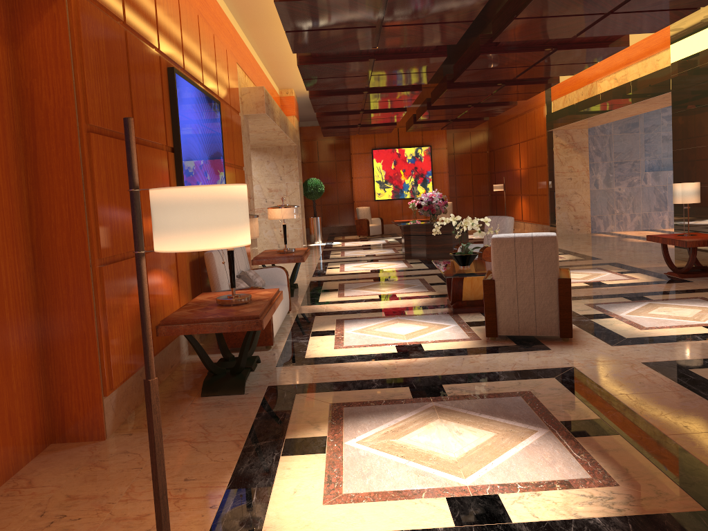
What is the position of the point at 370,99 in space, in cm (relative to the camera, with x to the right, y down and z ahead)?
(34, -286, 1236)

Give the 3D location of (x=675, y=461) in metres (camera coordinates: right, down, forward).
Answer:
(1.56, 1.07, 2.97)

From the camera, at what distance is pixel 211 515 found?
2.72 m

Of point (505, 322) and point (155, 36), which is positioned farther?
point (505, 322)

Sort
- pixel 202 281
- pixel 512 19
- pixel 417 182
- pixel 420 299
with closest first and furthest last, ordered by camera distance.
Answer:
1. pixel 202 281
2. pixel 512 19
3. pixel 420 299
4. pixel 417 182

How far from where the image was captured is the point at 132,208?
75.0 inches

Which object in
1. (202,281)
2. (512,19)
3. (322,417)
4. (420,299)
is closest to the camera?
(322,417)

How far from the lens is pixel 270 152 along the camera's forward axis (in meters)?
15.8

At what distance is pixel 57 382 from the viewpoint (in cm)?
365

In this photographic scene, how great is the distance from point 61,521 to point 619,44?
353 inches

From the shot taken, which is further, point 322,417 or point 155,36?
point 155,36

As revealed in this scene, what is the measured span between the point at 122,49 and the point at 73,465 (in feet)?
8.90

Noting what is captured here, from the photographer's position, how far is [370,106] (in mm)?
13435

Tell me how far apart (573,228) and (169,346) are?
13213mm

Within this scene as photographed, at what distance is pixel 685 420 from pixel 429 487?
1.65 meters

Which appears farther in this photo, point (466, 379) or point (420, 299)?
point (420, 299)

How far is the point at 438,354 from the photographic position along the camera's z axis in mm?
5162

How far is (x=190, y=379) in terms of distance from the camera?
4.84 m

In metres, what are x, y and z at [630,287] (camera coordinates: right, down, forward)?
(3.52, 0.59, 7.80)

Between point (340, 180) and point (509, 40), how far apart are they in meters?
14.9

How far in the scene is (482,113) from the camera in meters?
15.8

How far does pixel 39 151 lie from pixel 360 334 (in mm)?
3466

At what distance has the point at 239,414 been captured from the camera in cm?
399
